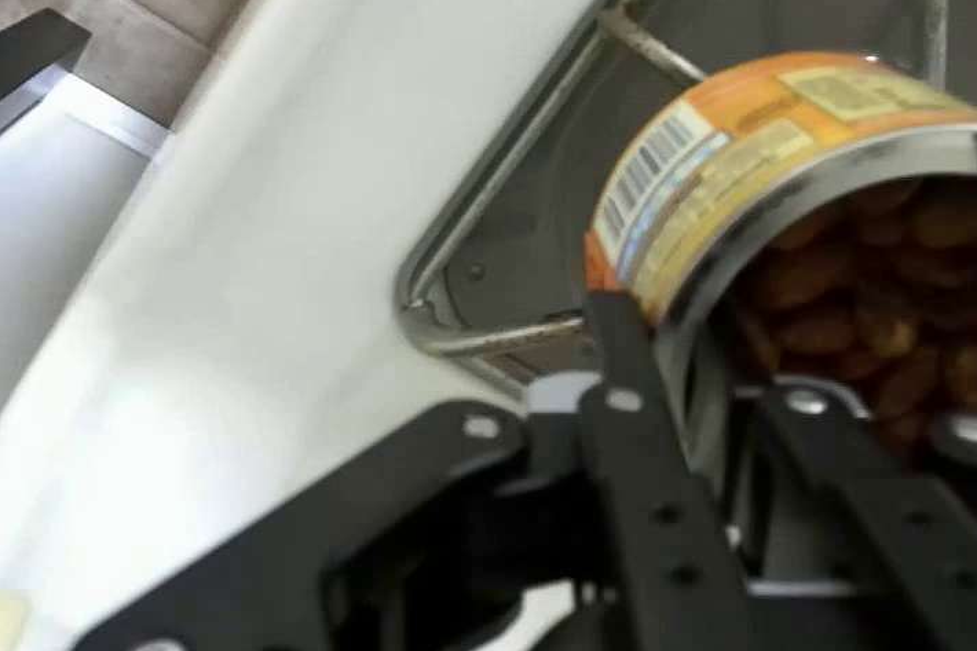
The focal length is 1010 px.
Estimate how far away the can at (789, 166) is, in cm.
17.0
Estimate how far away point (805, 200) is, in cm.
14.9
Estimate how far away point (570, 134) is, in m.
0.290
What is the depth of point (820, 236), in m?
0.177
